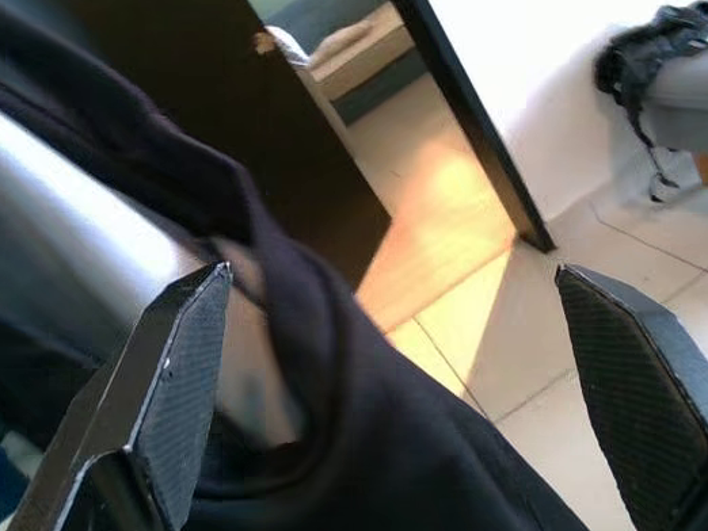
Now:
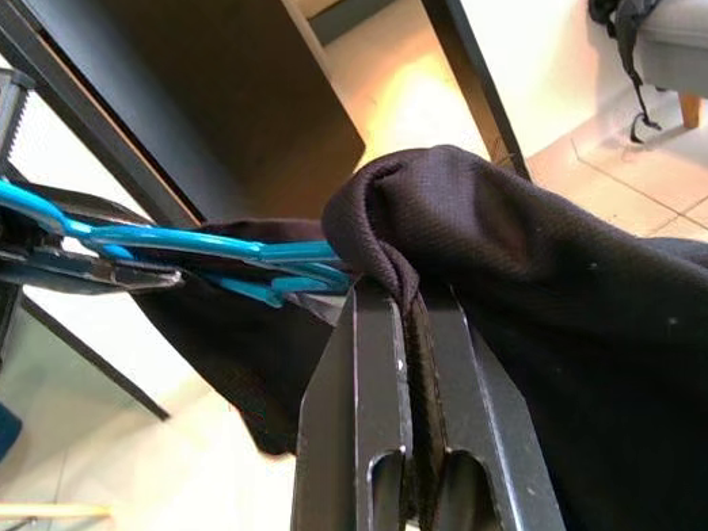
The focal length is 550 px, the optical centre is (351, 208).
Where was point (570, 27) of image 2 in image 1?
[578, 97]
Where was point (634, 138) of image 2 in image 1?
[653, 198]
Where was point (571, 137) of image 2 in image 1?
[590, 200]
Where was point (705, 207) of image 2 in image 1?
out of view
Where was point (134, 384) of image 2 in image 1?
hidden
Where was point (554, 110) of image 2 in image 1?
[570, 175]
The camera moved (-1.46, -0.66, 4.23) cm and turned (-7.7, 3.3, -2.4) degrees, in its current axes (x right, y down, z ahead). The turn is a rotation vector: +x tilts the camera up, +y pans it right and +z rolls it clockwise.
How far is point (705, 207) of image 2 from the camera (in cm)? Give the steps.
In image 1: out of view, so can't triangulate
Depth by eye ≈ 102.0 cm
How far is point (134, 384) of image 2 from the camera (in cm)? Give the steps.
In image 1: hidden, so can't triangulate
Depth by eye ≈ 122.9 cm
